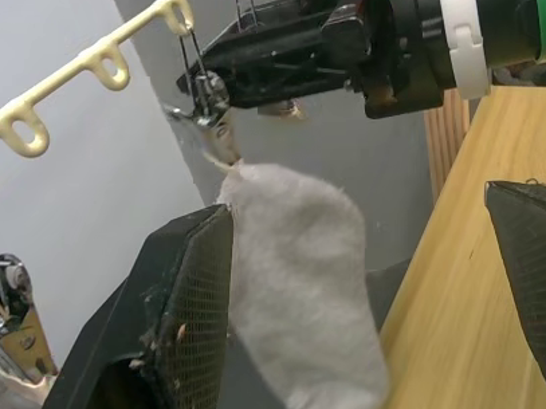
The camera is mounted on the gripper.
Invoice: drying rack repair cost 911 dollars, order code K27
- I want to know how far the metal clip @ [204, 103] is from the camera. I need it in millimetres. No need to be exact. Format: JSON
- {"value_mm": 187}
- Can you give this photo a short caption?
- Light sock hanging near an open gripper
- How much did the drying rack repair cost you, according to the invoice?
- 911 dollars
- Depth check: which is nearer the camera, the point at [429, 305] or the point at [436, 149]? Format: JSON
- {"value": "point at [429, 305]"}
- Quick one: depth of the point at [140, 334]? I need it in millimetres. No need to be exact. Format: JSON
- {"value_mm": 67}
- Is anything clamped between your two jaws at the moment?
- No, the jaws are open
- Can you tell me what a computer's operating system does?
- It manages the computer's hardware and lets programs run on it.
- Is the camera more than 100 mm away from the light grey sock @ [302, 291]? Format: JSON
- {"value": true}
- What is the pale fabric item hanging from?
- A metal clip
